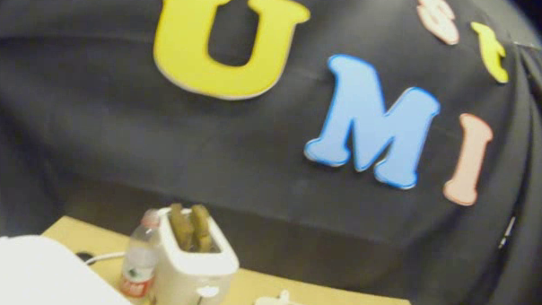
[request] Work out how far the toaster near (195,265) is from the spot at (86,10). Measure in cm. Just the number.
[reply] 73.8
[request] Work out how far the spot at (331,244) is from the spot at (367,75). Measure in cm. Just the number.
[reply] 53.5
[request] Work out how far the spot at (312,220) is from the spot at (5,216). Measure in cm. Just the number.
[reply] 92.5
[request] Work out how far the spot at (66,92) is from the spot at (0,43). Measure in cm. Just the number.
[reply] 30.5
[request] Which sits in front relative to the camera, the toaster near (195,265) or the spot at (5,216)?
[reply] toaster near (195,265)
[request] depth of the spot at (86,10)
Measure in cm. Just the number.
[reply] 54.4
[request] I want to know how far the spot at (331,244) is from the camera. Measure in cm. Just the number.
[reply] 80.3
